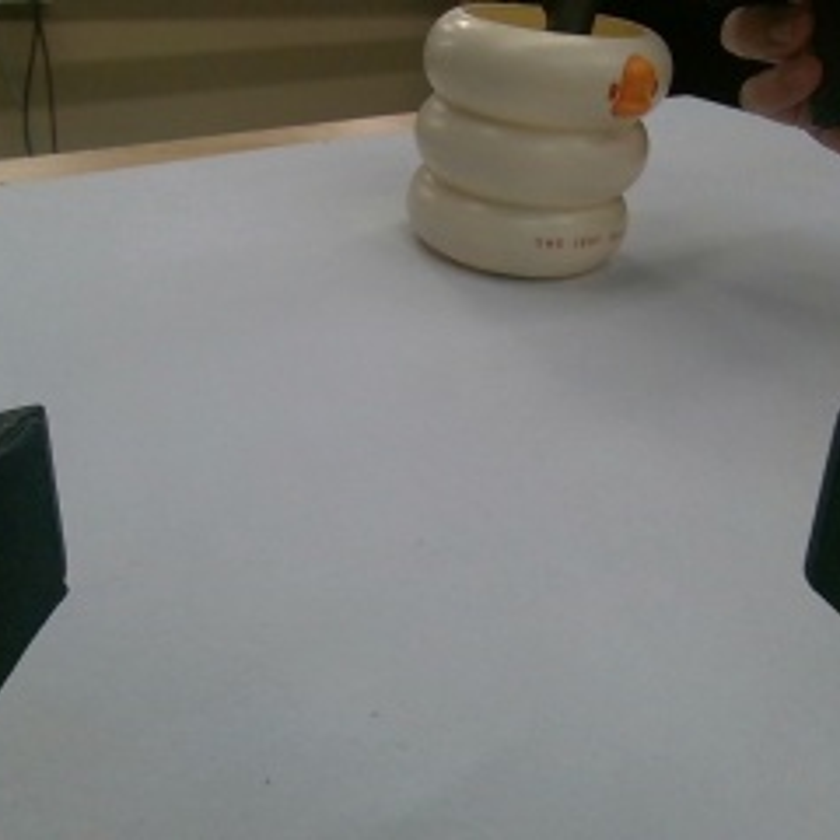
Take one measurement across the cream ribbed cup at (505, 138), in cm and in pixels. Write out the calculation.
Real span ≈ 9.7 cm
Endpoints: (416, 125), (644, 160)
Span in pixels = √((644 − 416)² + (160 − 125)²) = 231 px
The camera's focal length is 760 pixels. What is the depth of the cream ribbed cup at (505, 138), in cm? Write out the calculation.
Depth = focal length × real span / span in pixels = 760 × 9.7 / 231 = 31.9 cm
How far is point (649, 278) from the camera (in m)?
0.34
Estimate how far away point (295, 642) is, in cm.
17.1
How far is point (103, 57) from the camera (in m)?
1.41
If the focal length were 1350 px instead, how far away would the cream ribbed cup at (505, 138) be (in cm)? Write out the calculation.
Depth = focal length × real span / span in pixels = 1350 × 9.7 / 231 = 56.7 cm
